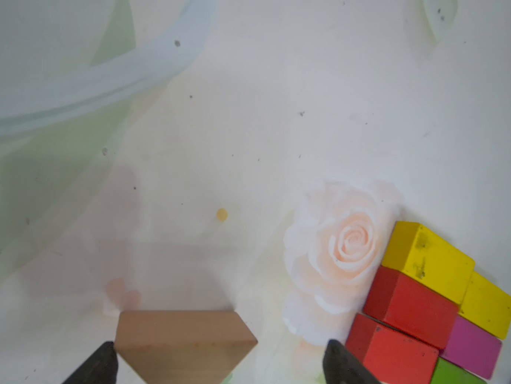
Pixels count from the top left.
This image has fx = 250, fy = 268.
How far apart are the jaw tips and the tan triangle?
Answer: 16 millimetres
